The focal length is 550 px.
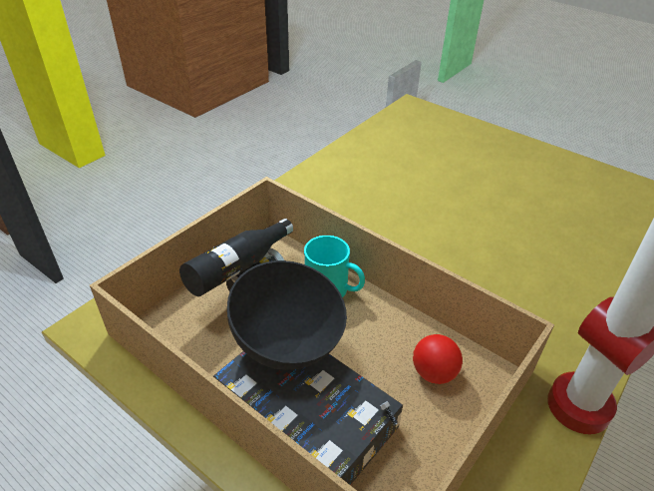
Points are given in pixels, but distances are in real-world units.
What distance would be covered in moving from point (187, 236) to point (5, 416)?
1.041 m

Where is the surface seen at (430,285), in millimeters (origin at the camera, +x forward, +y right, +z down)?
(944, 178, 70)

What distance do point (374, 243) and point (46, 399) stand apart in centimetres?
121.5

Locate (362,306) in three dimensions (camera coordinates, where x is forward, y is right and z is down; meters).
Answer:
(1.000, 0.065, 0.112)

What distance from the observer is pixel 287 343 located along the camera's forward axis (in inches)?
33.31

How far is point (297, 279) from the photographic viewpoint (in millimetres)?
875

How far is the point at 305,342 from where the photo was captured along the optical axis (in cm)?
85.2

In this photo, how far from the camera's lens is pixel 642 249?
631 mm

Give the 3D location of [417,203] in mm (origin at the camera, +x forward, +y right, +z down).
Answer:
(1246, 205, -96)

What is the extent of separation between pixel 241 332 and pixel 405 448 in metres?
0.293

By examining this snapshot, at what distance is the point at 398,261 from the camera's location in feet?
3.167

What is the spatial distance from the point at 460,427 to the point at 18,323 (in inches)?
63.16

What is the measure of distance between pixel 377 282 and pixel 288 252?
0.640ft

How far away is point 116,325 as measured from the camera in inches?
34.91

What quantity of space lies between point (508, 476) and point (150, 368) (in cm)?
57.0

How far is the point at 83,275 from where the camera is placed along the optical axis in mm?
2021

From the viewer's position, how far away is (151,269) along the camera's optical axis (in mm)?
948

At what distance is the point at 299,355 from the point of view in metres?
0.833
